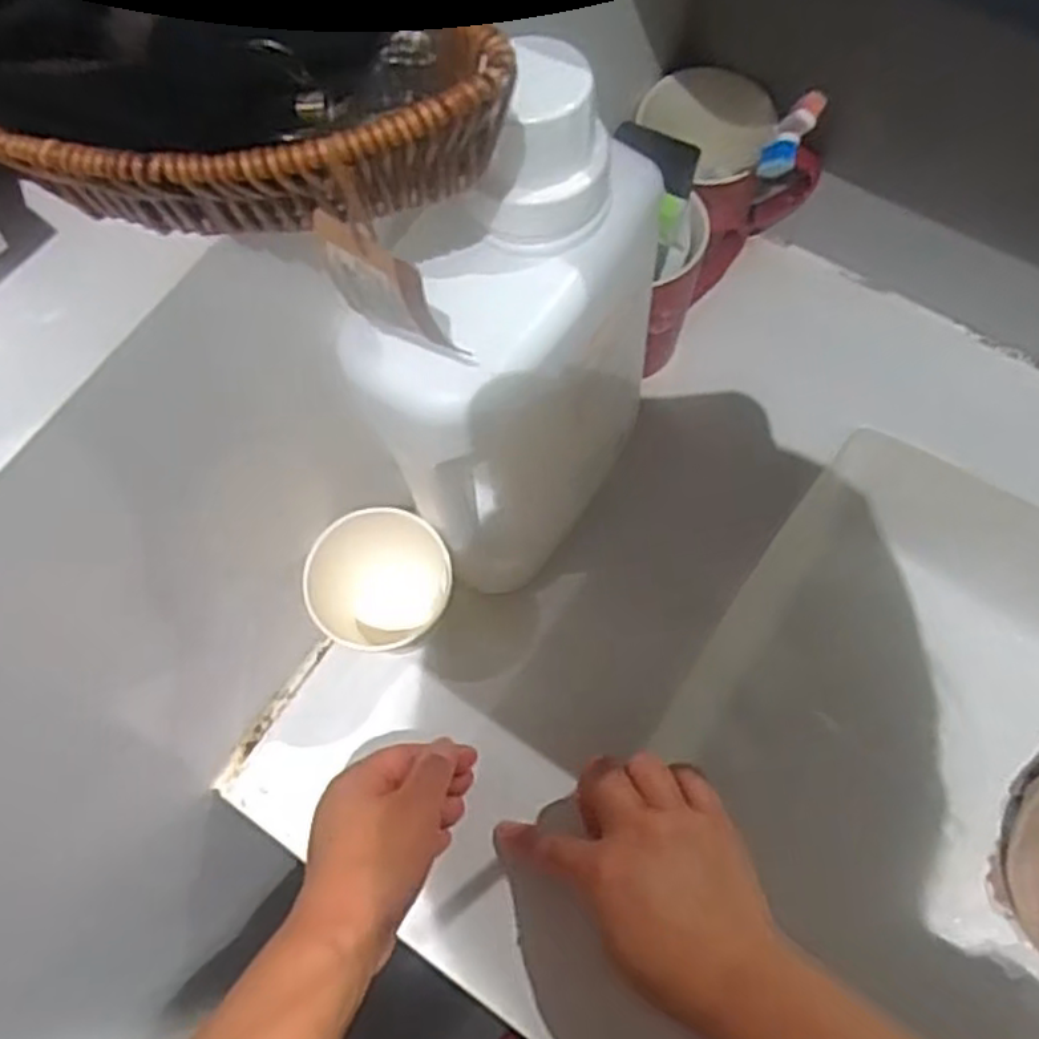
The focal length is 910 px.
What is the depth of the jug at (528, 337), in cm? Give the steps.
Edge pixels: (539, 36), (486, 592)
Real size: about 26.6 cm
Size in the image = sqrt((539 - 486)^2 + (592 - 36)^2) = 559 px
Distance from the camera = focal length * real size / size in the image = 910 * 26.6 / 559 = 43.3 cm
